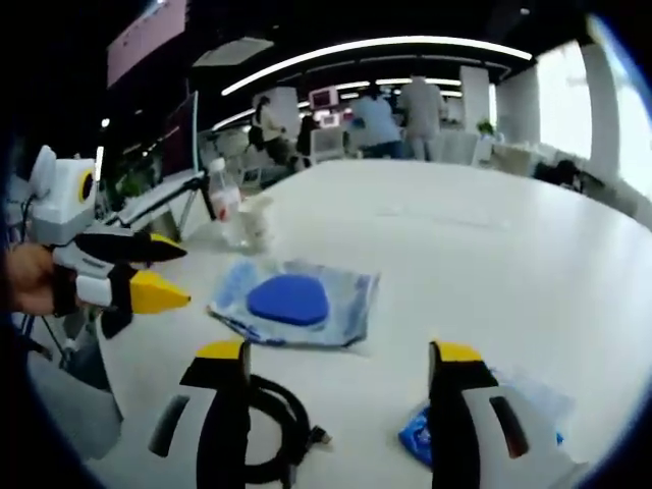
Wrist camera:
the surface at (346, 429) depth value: 13 cm.
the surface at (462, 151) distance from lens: 147 cm.
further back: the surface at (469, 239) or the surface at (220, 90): The surface at (220, 90).
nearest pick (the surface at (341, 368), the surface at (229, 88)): The surface at (341, 368).
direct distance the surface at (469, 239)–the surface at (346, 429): 34 cm.
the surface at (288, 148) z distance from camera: 279 cm.
